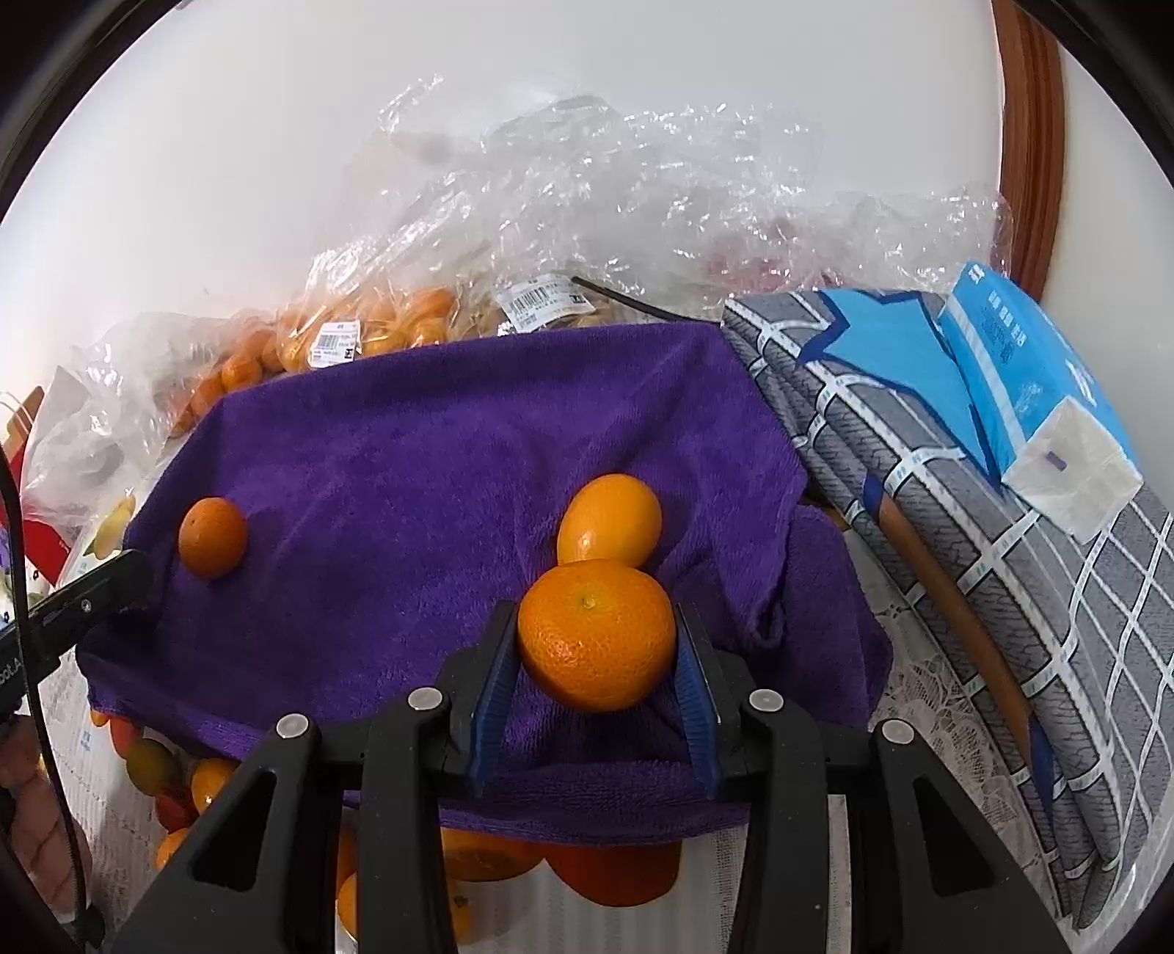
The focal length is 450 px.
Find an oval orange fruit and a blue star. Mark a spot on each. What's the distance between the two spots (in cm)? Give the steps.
Oval orange fruit: at (610, 519), depth ≈ 14.1 cm
Blue star: at (902, 348), depth ≈ 18.7 cm
Gap in the image plane ≈ 17.8 cm
Depth gap = 18.7 - 14.1 = 4.6 cm
Distance = √(gap in the image plane² + depth gap²) = √(17.8² + 4.6²) = 18.4 cm
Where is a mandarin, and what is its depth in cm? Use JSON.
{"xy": [596, 635], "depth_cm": 9.8}
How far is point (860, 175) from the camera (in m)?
0.27
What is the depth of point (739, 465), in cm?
16.6
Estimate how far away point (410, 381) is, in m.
0.23
